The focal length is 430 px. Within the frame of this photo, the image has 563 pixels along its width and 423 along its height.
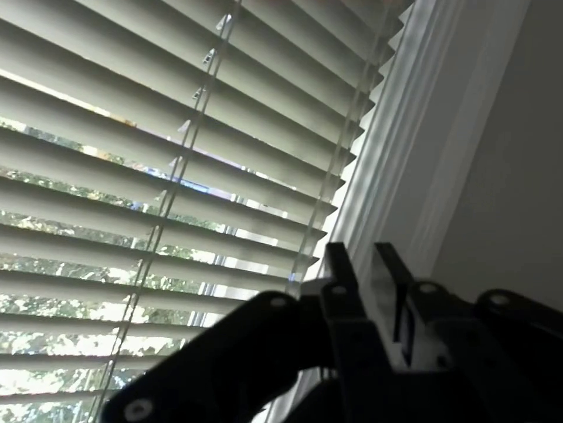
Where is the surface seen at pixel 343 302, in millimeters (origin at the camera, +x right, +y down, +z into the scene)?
(17, 26, 121)

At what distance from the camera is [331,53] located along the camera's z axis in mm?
314

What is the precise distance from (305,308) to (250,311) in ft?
0.063

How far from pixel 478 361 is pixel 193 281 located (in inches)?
9.42

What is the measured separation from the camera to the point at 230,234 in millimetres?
311

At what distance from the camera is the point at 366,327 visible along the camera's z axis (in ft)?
0.333

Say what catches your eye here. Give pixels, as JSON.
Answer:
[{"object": "window blind", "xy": [268, 135]}]

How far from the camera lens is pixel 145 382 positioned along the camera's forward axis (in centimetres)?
9.0

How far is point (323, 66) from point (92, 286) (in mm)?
215

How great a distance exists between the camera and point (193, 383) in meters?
0.089

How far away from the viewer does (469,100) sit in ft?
1.124

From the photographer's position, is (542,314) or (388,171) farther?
(388,171)

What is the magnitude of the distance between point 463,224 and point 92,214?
12.31 inches

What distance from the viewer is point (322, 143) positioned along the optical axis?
0.324 meters

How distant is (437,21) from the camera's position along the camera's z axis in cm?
30.8

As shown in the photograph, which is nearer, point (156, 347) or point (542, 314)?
point (542, 314)

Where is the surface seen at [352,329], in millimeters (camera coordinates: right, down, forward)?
(17, 28, 100)

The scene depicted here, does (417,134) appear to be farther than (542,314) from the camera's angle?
Yes
